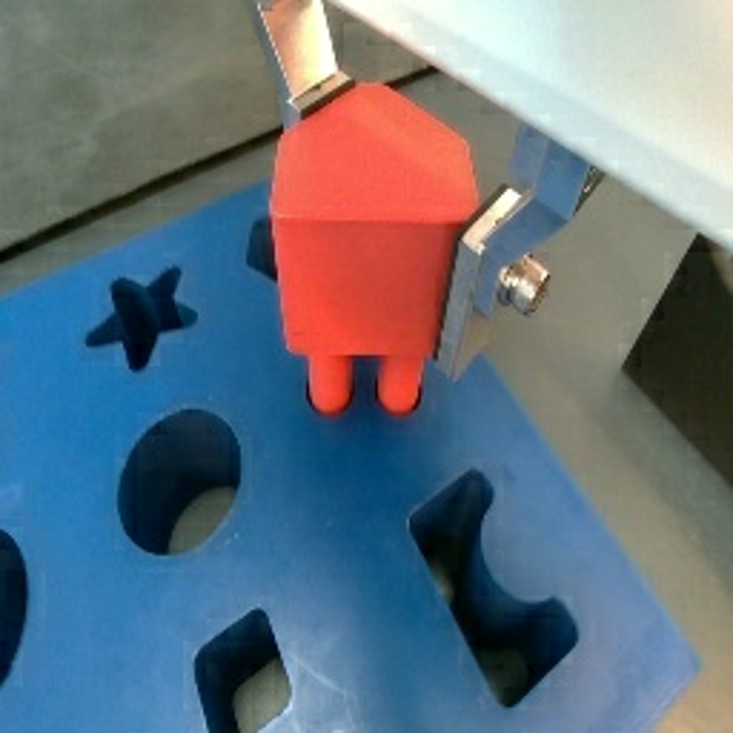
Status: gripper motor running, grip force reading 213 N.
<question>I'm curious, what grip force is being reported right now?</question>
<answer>The reported grip force is 213 N.</answer>
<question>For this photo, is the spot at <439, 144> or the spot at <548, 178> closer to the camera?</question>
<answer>the spot at <548, 178></answer>
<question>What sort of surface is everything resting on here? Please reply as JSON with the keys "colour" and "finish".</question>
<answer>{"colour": "grey", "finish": "plain"}</answer>
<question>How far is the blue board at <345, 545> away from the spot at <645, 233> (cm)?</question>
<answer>26.5 cm</answer>
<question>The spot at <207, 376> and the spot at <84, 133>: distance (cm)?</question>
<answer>20.1 cm</answer>
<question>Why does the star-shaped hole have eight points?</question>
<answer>The star-shaped hole actually has five points, not eight.</answer>
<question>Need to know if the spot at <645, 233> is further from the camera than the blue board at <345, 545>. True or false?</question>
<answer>true</answer>
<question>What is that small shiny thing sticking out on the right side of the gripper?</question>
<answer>It is a metal screw fixed to the gripper's finger.</answer>
